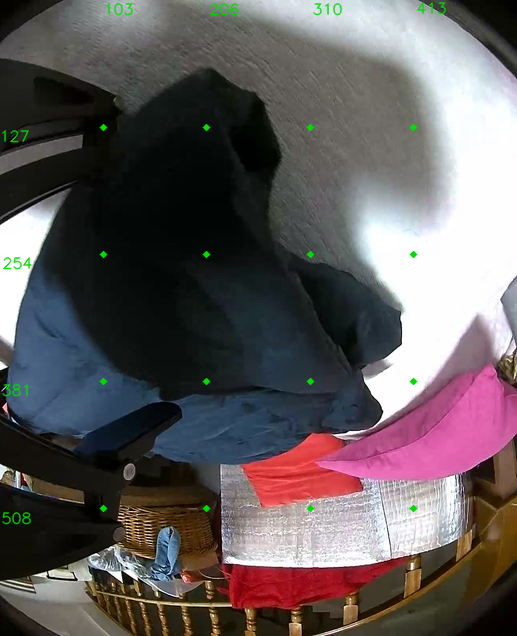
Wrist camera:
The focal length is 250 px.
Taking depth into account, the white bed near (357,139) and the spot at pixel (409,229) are 2.7 in apart.
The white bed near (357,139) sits 3.1 in from the camera.
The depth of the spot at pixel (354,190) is 3.9 in.
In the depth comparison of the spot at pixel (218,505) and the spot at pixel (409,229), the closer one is the spot at pixel (409,229).
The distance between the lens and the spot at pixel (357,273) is 5.8 in.
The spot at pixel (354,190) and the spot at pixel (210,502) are 46.0 in apart.
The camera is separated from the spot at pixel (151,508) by 24.5 in.
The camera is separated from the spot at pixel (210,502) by 33.2 in.
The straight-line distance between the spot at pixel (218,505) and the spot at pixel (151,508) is 14.2 in.
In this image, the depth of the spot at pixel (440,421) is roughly 8.8 in.
